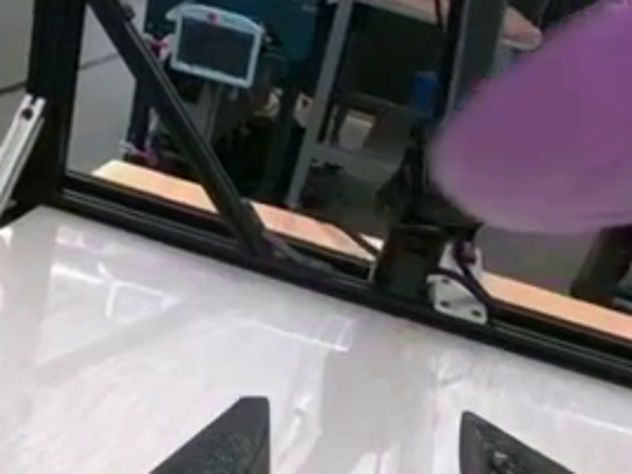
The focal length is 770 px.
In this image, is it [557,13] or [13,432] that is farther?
[557,13]

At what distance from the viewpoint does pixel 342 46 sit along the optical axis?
2779 millimetres

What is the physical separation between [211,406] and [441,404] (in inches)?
7.23

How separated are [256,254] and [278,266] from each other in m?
0.023

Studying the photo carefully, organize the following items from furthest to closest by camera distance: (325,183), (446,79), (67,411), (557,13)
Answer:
1. (557,13)
2. (325,183)
3. (446,79)
4. (67,411)

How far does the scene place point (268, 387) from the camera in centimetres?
55.2

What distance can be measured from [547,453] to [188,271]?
335 millimetres

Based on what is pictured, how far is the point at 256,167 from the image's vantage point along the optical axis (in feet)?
9.877

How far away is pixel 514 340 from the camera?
0.699 m

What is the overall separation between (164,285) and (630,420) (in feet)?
1.333

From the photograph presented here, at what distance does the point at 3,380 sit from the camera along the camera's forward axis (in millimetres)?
480

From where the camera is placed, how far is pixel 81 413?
1.546 ft

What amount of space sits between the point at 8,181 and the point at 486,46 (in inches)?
16.87

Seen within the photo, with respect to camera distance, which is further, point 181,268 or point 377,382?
point 181,268

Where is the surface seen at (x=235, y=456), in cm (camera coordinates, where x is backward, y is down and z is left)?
(-8.3, 2.4, 0.9)

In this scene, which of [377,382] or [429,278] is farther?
[429,278]

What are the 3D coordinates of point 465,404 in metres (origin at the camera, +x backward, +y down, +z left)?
(-0.596, 0.131, -0.115)

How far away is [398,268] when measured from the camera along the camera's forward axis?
71.3cm

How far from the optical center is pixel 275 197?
9.646 ft

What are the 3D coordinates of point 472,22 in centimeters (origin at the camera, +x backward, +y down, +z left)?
(-65.7, -17.6, -12.8)

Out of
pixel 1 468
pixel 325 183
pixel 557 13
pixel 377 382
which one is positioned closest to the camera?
pixel 1 468

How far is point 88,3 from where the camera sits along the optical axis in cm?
68.2

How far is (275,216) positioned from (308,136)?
208.7cm
